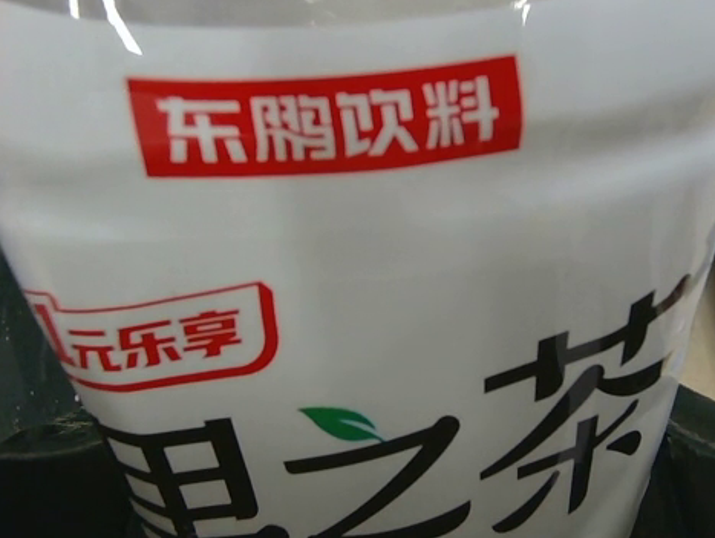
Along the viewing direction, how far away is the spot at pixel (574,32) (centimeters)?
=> Roughly 4.1cm
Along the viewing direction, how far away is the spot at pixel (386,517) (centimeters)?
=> Roughly 6.0cm
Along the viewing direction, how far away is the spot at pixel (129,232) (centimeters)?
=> Roughly 4.8cm
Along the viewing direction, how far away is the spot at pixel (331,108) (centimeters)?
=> Roughly 4.2cm
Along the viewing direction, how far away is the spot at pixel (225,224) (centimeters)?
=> Roughly 4.6cm
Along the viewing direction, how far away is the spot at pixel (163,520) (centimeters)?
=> Roughly 6.8cm
